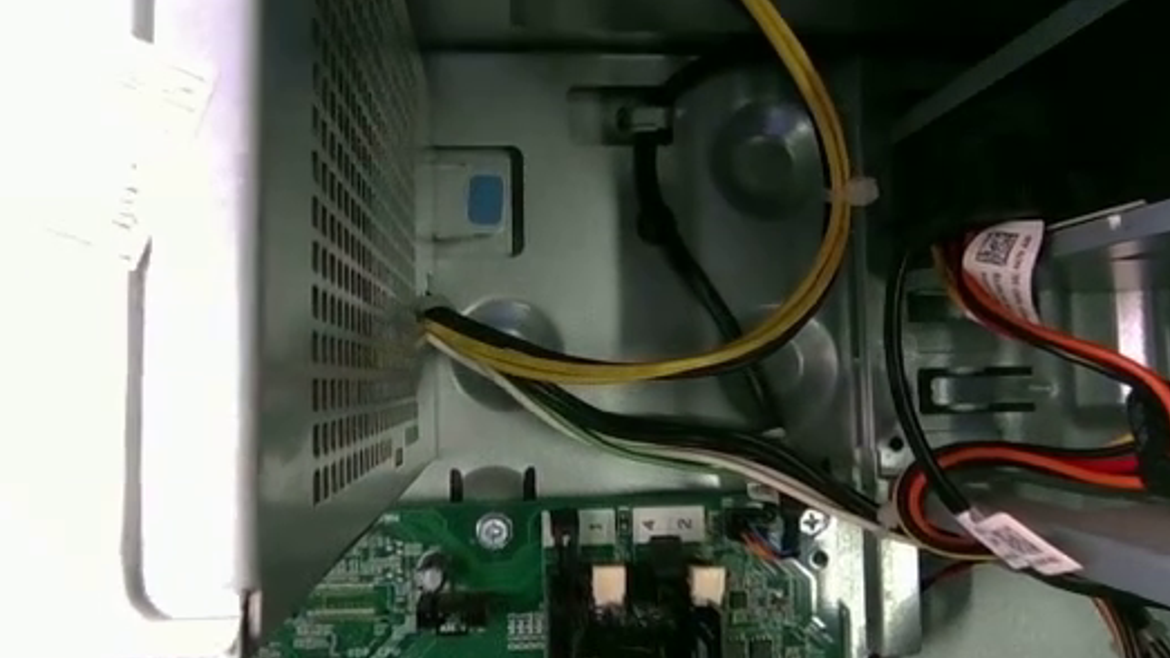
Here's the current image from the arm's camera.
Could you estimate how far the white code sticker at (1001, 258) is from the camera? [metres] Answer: Maybe 0.153 m.
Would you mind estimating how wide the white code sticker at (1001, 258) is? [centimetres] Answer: Roughly 1.2 cm.
